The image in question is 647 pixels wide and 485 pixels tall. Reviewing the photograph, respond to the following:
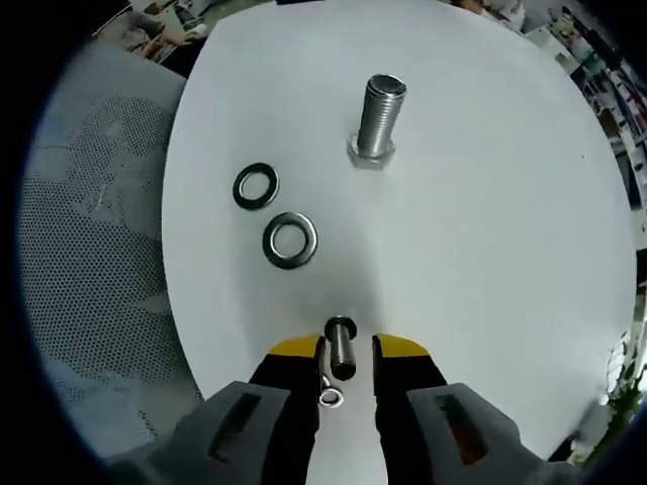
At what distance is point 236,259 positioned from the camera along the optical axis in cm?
13.6

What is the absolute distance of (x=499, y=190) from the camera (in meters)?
0.147

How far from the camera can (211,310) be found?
5.13 inches

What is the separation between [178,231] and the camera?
0.451 ft

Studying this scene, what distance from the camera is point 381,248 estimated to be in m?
0.139

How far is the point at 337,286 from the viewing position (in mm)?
135

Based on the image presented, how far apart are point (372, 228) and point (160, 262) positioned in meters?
0.191

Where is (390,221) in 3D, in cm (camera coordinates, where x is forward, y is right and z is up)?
(14.1, 3.5, 1.4)

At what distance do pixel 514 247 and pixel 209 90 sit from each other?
0.342m

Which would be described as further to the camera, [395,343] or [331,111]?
[331,111]

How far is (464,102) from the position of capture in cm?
15.9

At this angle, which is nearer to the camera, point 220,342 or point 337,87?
point 220,342

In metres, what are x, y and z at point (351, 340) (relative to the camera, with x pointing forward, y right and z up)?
(0.129, 0.008, -0.063)

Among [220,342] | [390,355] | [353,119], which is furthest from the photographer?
[353,119]

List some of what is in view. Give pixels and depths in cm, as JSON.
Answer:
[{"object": "lighter steel washer", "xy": [291, 239], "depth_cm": 13.8}, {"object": "white round table", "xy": [485, 252], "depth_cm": 14.0}, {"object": "upright threaded steel stud", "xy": [381, 112], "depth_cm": 9.4}, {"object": "dark metal washer", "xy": [271, 250], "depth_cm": 13.5}]

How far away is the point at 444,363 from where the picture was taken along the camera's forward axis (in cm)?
12.9

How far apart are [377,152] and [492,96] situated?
206 mm

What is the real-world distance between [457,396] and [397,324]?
0.271ft
